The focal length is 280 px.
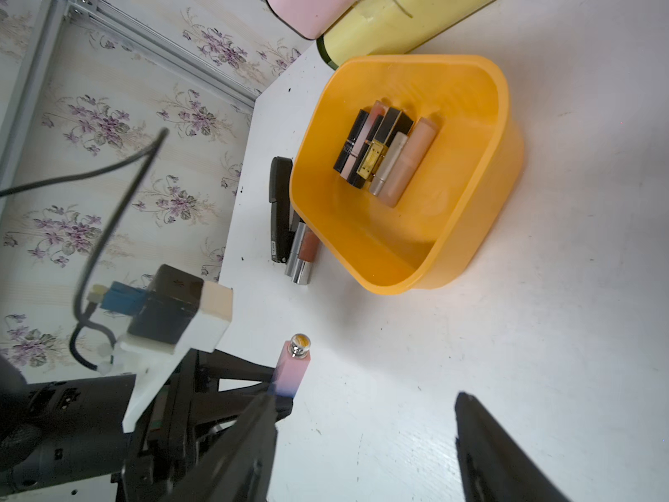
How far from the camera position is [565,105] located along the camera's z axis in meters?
0.182

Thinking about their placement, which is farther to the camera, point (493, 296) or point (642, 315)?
point (493, 296)

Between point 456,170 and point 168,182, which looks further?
point 168,182

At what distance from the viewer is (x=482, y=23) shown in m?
0.249

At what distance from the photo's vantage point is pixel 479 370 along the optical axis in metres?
0.197

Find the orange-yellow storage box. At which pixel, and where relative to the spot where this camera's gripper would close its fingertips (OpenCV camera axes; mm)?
(478, 243), offset (99, -56, 107)

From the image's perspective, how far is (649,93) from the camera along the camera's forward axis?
148 mm

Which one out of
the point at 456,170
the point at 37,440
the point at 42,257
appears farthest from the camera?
the point at 42,257

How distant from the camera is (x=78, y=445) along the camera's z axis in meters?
0.183

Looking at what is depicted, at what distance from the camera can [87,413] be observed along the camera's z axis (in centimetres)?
18.9

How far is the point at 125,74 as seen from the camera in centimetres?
68.4

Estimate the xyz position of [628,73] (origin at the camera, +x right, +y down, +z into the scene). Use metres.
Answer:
(0.183, -0.103, 0.157)

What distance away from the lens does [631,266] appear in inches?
5.60

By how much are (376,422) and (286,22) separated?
39.6 centimetres

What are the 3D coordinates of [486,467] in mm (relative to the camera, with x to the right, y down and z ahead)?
(41, 54, 72)

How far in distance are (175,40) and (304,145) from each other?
58.3cm

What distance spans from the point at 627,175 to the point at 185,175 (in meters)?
0.829

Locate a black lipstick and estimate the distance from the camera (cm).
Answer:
(345, 152), 35.4 cm

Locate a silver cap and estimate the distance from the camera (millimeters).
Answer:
(303,254), 396 millimeters

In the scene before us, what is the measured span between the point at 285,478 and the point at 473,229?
362 millimetres
